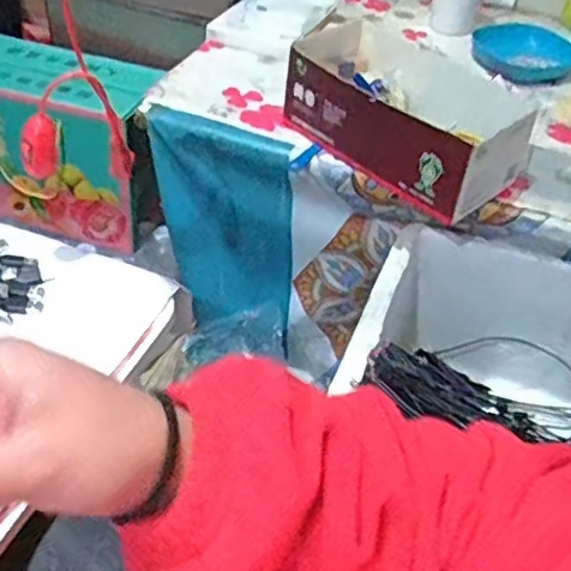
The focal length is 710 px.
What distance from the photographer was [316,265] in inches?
37.40

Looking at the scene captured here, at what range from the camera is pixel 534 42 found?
39.60 inches

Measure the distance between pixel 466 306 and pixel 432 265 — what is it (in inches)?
2.70

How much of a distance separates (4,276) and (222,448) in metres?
0.425

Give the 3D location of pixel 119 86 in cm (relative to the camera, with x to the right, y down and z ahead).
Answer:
(-24.3, -28.9, 105.5)

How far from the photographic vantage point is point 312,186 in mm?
835

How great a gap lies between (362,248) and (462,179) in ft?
0.738

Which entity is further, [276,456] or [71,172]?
[71,172]

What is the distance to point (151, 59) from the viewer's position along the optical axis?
1153mm

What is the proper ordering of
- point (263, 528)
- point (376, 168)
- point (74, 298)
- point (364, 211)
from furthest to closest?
point (364, 211) > point (376, 168) > point (74, 298) > point (263, 528)

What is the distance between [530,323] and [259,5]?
535 millimetres

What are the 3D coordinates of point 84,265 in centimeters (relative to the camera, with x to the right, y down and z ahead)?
(-18.8, -1.8, 66.6)

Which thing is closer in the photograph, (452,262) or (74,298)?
(74,298)

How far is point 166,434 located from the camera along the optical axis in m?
0.283

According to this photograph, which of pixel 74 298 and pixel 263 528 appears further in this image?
pixel 74 298

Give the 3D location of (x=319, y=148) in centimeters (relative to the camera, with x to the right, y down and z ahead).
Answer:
(3.8, -15.3, 80.8)

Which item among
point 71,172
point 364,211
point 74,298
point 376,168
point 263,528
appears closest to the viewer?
point 263,528

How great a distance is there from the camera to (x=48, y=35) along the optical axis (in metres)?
1.141

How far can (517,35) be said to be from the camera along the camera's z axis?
3.347 feet

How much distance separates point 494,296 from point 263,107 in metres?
0.360

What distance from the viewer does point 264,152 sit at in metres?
0.824

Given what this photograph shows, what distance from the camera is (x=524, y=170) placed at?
0.799 m

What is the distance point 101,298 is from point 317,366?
48.5cm
